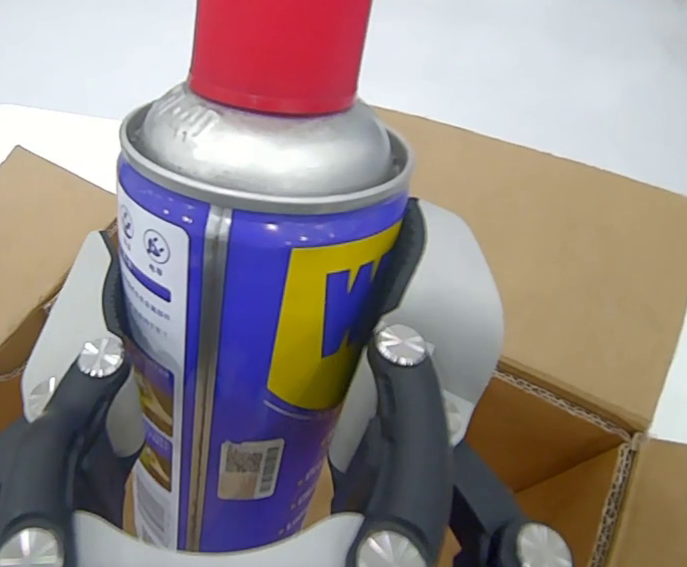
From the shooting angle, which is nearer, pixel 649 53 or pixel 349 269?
pixel 349 269

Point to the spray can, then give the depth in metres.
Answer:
(259, 228), 0.082 metres

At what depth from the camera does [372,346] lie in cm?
8.9

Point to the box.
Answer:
(610, 249)

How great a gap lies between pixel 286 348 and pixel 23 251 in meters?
0.27

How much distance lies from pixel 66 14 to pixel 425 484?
8.387 feet

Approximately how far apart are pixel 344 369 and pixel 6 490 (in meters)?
0.07

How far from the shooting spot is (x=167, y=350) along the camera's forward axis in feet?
0.32

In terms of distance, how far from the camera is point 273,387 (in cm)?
10.0

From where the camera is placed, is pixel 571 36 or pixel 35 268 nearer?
pixel 35 268

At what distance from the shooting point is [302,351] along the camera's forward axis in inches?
3.87

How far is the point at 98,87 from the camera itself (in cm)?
159.1

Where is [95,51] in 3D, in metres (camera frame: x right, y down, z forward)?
(-1.013, -0.959, 1.717)

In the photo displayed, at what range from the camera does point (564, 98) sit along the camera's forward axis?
1.57m

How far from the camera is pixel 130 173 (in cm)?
8.3

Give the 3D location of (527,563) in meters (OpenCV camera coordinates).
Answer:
(0.025, 0.039, 0.076)

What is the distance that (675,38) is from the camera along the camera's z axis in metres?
1.74

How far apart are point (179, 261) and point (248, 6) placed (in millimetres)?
46
